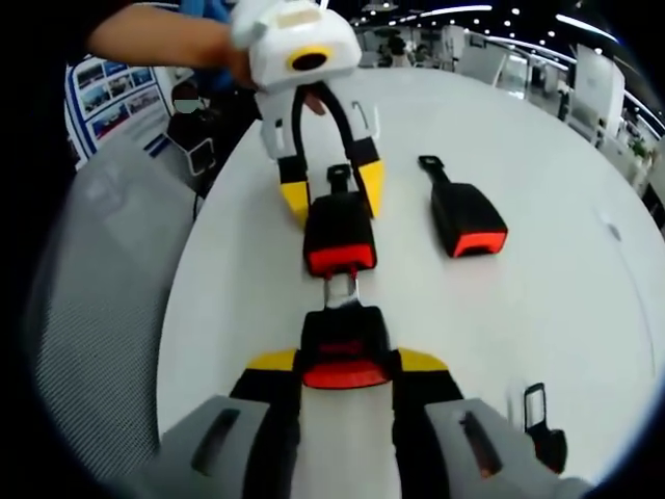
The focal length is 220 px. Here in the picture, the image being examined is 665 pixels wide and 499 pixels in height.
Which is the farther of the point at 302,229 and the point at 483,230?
the point at 302,229

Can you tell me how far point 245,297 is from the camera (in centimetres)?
16.5

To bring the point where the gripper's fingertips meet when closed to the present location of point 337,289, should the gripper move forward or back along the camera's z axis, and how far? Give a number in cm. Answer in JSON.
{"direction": "forward", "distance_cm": 3.1}

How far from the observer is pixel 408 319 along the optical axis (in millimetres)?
135

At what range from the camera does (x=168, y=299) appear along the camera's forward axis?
0.638ft

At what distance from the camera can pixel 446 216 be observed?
5.98 inches

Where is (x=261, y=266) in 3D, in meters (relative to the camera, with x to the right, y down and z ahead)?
(-0.069, 0.010, 0.183)

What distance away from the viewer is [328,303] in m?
0.14

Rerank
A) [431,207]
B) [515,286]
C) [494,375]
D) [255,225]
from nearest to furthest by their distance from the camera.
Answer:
[494,375] → [515,286] → [431,207] → [255,225]

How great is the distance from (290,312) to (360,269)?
2.32 inches

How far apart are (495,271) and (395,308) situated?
0.287 ft

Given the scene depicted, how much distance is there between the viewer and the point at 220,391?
0.390ft

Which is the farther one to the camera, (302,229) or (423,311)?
(302,229)

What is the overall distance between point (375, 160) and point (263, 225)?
12.8 cm

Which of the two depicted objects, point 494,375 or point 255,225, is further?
point 255,225

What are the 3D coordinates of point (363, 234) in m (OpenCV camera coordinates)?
(0.015, -0.014, 0.148)

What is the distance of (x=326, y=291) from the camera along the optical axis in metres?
0.15

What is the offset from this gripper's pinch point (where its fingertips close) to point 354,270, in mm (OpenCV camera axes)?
(6, -51, 23)

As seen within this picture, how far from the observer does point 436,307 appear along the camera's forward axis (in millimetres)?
136

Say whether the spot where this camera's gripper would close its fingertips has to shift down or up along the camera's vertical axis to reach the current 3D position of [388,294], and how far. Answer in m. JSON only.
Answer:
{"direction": "up", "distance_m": 0.034}

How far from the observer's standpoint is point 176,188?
0.785 feet

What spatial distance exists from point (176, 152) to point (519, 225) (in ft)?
6.71

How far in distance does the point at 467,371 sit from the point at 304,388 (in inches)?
4.01

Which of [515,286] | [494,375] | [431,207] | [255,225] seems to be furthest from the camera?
[255,225]

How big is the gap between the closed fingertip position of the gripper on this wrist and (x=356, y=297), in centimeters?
3.8

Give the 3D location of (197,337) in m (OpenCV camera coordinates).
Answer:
(-0.121, 0.070, 0.148)

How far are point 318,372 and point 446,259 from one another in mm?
123
